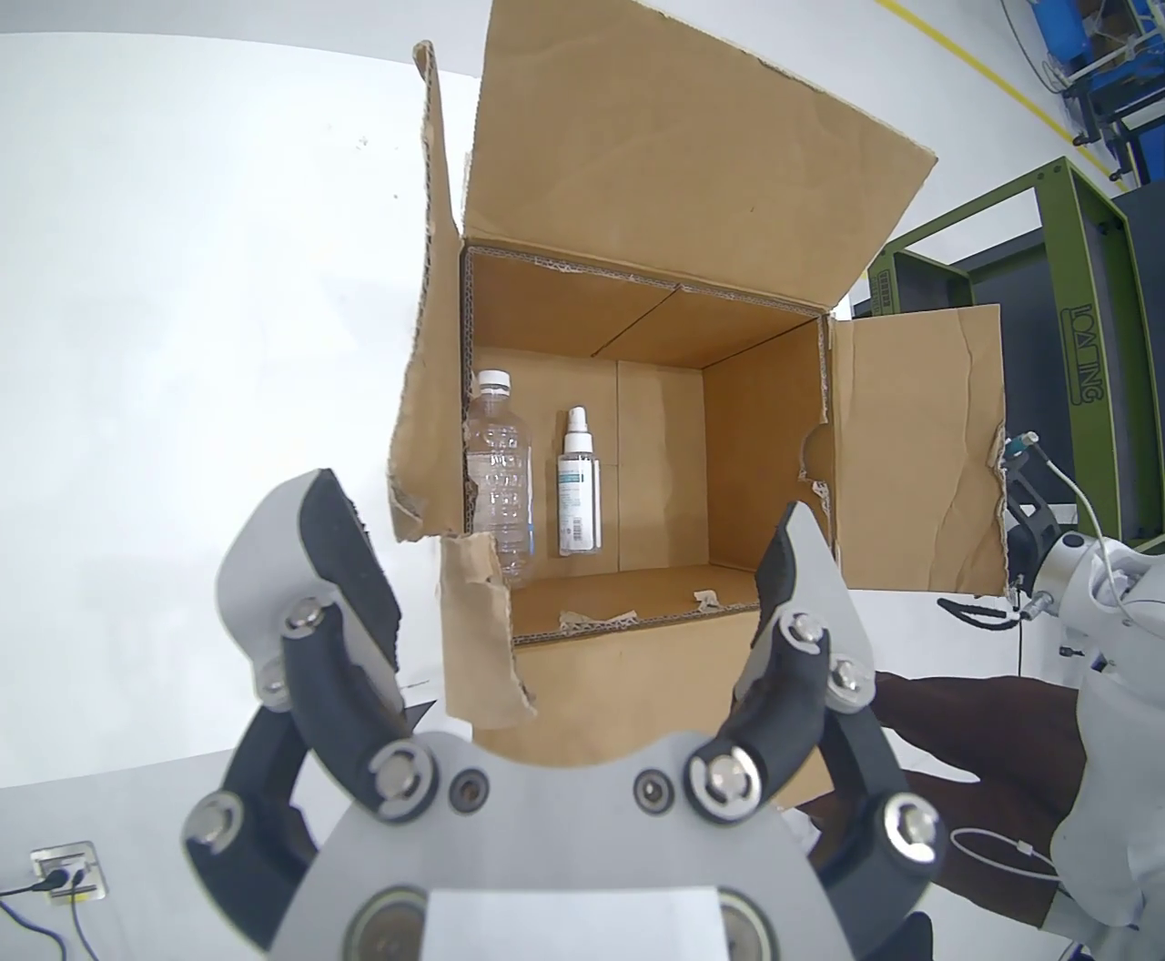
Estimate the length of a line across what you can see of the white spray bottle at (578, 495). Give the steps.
Real size ≈ 13.9 cm
Edges: (577, 406), (580, 553)
Size in pixels = sqrt((580 - 577)^2 + (553 - 406)^2) = 147 px
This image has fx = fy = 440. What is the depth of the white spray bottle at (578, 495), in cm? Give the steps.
Distance from the camera = focal length * real size / size in pixels = 440 * 13.9 / 147 = 41.6 cm
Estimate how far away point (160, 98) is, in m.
0.31
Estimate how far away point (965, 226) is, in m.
1.88
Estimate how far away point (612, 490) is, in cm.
45.3
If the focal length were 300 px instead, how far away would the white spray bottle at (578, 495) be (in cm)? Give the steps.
Distance from the camera = focal length * real size / size in pixels = 300 * 13.9 / 147 = 28.4 cm
